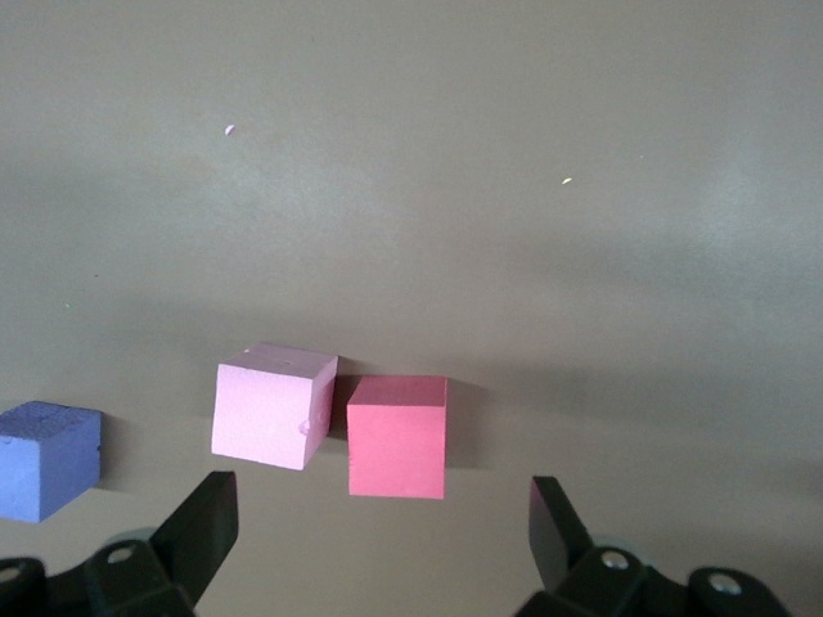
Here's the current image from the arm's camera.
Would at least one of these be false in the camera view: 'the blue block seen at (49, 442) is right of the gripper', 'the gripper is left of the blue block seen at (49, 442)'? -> Yes
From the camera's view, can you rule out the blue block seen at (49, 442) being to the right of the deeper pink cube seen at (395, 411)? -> Yes
